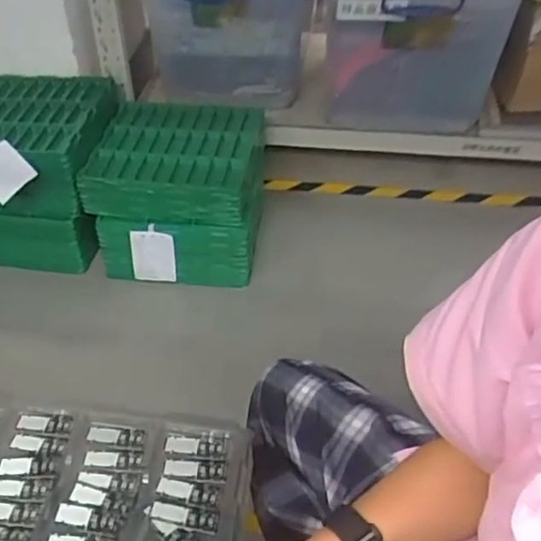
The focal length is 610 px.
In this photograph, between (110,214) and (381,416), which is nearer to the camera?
(381,416)

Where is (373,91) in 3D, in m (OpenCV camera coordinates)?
(0.252, -0.448, 1.632)

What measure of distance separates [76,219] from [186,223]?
0.913 ft

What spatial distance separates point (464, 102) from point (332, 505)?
1.310 metres

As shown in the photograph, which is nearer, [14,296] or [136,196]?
[136,196]

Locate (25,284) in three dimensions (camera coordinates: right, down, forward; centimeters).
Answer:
(-65.7, 3.6, 157.1)

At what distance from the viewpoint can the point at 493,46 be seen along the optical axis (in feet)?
5.168

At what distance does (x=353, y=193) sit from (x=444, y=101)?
332mm

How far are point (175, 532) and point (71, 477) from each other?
0.137 meters

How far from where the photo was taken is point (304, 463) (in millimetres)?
658

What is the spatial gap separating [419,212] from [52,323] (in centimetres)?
105.4

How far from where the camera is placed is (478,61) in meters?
1.592

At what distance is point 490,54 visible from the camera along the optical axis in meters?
1.586

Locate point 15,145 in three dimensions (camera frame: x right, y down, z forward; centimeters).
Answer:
(-59.7, -29.3, 139.5)

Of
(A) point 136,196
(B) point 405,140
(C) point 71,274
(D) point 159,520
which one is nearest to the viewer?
(D) point 159,520

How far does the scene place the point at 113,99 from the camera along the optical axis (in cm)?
160.2

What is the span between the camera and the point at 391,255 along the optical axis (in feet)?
5.631

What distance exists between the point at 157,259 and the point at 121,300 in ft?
0.543

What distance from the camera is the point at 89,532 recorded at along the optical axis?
0.602 metres

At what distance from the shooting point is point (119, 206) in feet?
4.729

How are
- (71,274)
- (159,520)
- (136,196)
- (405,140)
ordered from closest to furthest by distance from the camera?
(159,520), (136,196), (71,274), (405,140)

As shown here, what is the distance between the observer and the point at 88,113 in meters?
1.508

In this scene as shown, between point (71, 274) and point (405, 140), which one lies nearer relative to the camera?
point (71, 274)
